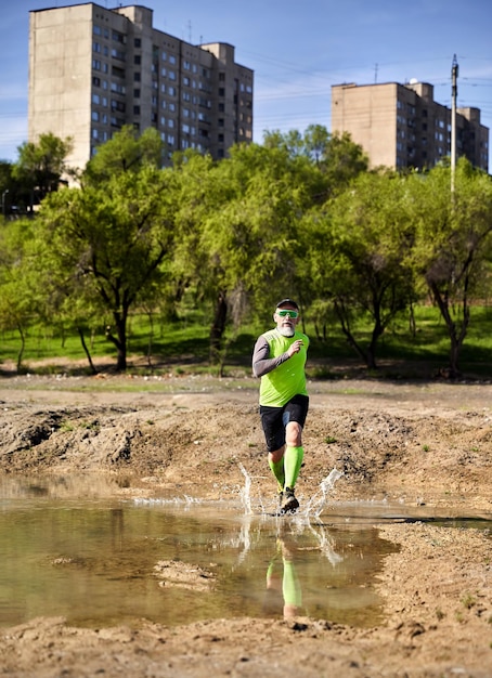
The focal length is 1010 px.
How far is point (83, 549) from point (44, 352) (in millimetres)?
38984

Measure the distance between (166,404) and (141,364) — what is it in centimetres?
2212

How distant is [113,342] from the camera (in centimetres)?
4466

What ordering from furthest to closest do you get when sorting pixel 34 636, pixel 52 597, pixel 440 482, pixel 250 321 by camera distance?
pixel 250 321, pixel 440 482, pixel 52 597, pixel 34 636

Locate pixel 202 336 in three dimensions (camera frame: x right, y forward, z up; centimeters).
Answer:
(-214, 4919, 13)

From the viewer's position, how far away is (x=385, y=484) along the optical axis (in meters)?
13.9

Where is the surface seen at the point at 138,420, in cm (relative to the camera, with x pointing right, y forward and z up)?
(-184, 1727, -140)

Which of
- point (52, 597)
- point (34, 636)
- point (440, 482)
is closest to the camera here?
point (34, 636)

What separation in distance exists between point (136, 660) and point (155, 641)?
405mm

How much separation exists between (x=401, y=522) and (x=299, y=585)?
3.25m

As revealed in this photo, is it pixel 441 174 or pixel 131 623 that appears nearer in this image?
pixel 131 623

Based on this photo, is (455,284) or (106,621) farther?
(455,284)

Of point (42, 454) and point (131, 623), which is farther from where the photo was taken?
point (42, 454)

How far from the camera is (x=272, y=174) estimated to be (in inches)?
2234

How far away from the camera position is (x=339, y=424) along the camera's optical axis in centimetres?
1622

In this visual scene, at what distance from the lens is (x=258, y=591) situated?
7430 millimetres

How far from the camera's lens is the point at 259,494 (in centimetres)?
1270

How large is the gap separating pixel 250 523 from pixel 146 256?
32254 mm

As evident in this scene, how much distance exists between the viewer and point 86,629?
6.17 metres

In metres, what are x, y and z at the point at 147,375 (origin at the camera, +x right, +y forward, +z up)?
(-3.82, 39.38, -1.41)

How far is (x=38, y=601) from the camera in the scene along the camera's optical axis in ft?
22.7

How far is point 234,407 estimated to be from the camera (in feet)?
57.8

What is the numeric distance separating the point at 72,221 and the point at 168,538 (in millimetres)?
31804
